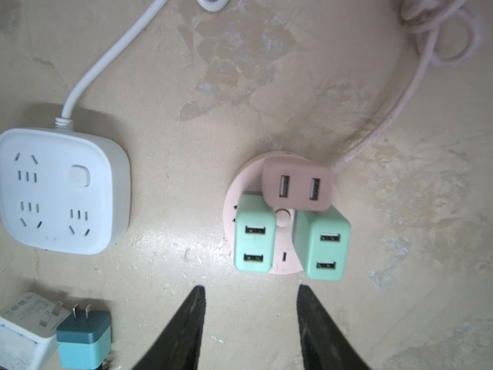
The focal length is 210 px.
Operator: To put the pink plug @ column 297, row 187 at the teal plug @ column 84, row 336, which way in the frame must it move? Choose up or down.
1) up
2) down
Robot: 2)
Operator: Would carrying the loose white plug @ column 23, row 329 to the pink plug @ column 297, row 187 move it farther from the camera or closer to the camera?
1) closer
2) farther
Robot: 1)
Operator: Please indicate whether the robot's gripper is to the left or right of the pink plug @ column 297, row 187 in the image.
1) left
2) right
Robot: 1)
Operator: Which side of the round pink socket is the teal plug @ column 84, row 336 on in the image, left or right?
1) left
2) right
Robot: 1)
